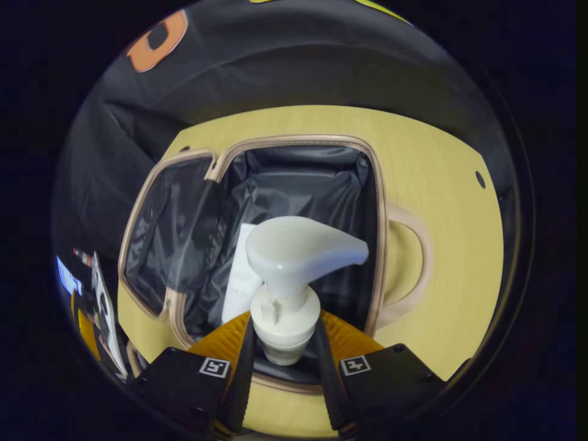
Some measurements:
Depth reading at pixel (429, 141), in centimeters?
Answer:
30.6 centimetres
How far is pixel (305, 321) away from pixel (249, 319), in centimeters?
Answer:
4.5 centimetres
Please report the distance between the lens and pixel (332, 179). (in centimeters)
Answer:
29.1 centimetres
